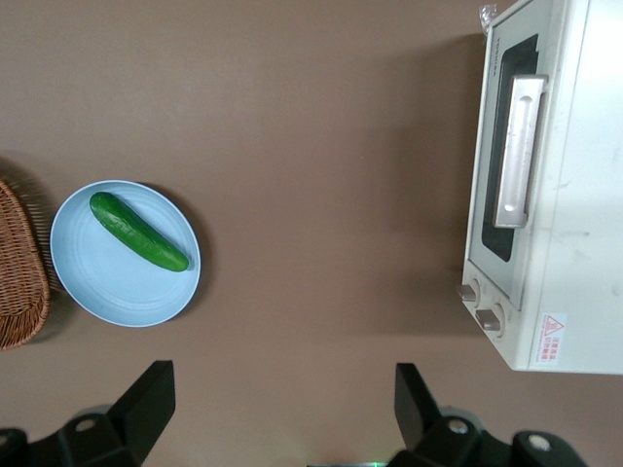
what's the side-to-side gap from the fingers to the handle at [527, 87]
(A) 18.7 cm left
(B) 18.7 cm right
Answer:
B
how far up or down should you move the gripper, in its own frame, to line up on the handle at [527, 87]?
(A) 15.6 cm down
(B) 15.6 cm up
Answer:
B
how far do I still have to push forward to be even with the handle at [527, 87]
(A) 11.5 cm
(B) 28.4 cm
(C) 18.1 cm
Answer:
C
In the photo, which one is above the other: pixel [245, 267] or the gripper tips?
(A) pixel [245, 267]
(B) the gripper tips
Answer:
A
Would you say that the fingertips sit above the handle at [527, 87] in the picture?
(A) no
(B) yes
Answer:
A
